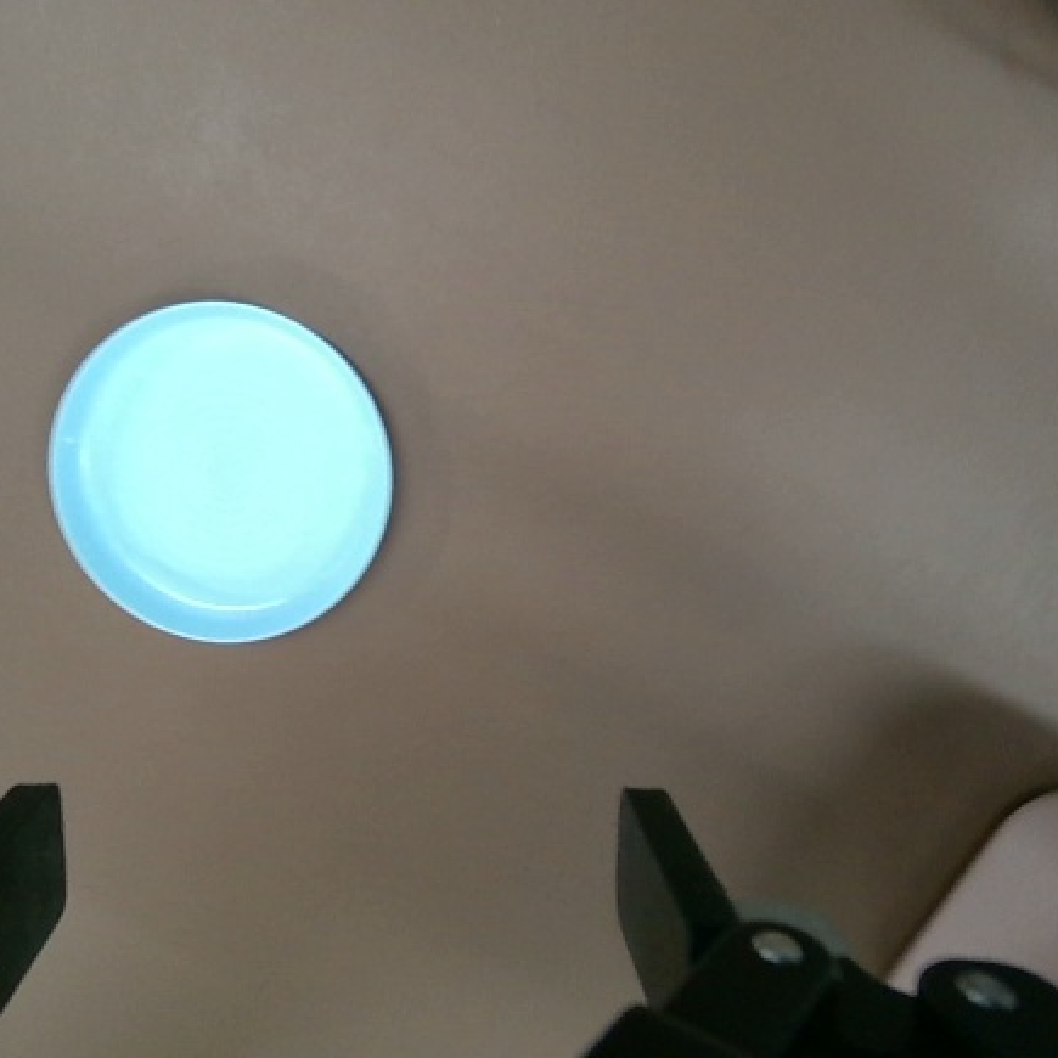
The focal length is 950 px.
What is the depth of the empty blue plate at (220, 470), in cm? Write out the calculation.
Actual span ≈ 18.7 cm
Opposite edges: (49, 473), (392, 473)
Span in the image = 392 - 49 = 343 px
Distance from the camera = focal length * actual span / span in the image = 950 * 18.7 / 343 = 51.8 cm
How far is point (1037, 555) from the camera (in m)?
0.50
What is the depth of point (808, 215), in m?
0.48
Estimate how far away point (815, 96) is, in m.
0.47
